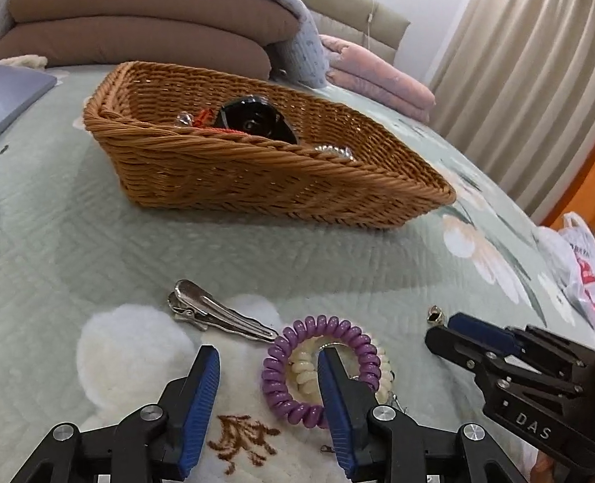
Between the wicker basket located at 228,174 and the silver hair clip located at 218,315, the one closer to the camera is the silver hair clip.
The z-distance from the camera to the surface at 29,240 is 0.119 m.
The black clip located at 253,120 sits 0.225 m from the camera.
